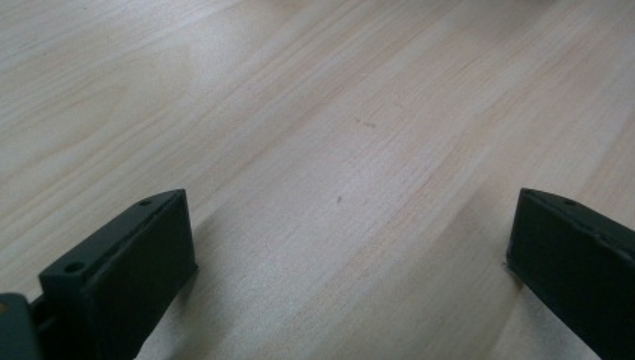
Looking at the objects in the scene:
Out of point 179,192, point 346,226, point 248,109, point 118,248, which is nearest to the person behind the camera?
point 118,248

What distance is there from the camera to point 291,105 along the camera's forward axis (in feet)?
0.412

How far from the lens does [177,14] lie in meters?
0.149

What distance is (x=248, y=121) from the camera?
0.122 m

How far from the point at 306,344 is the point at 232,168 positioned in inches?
2.37

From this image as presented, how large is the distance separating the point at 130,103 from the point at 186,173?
40 millimetres

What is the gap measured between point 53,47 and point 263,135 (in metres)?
0.103

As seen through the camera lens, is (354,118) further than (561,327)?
Yes

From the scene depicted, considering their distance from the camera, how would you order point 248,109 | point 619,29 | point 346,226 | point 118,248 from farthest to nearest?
point 619,29 → point 248,109 → point 346,226 → point 118,248

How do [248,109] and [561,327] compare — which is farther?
[248,109]

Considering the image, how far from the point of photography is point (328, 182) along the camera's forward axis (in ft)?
0.364

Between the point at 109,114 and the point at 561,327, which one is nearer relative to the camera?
the point at 561,327

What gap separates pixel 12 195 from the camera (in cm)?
10.8

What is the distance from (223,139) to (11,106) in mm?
84

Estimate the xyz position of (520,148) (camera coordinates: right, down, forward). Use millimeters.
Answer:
(73, -11, 118)

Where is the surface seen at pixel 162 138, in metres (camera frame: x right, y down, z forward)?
(-0.056, -0.015, 0.118)

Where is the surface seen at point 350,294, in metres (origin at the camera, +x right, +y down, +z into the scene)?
(0.009, 0.033, 0.095)

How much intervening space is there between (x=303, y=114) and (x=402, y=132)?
0.123 ft

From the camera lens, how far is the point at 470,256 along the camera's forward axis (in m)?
0.100

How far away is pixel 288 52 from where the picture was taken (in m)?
0.138

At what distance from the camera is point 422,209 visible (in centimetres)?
10.7

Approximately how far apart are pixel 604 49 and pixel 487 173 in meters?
0.088

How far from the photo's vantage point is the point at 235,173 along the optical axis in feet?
0.369
